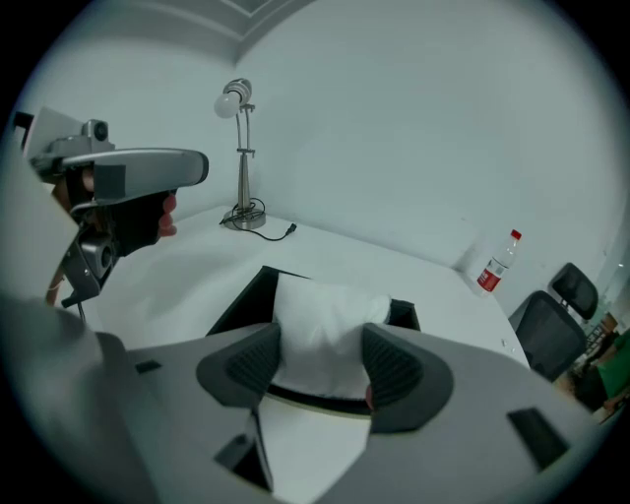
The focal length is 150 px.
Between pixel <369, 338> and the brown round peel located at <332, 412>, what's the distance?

brown round peel not found

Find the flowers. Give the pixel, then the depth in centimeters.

not in frame

